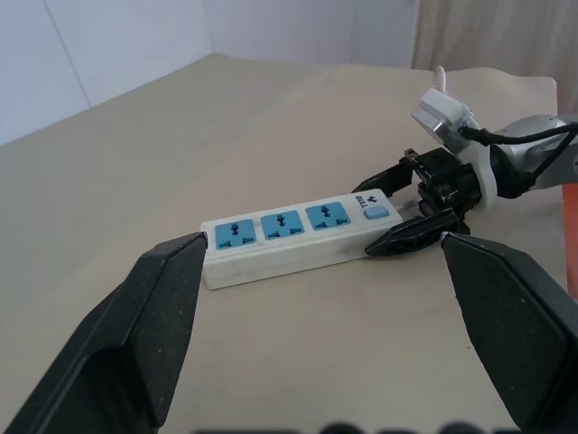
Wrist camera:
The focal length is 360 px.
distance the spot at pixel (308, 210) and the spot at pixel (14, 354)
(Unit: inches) 10.2 inches.
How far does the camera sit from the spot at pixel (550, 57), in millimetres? 1239 millimetres.
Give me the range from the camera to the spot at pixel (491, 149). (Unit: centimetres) 29.7 centimetres.
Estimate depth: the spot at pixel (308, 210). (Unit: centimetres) 32.4 centimetres.
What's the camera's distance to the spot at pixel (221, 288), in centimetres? 30.5 centimetres.
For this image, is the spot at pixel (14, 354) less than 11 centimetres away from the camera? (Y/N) N.
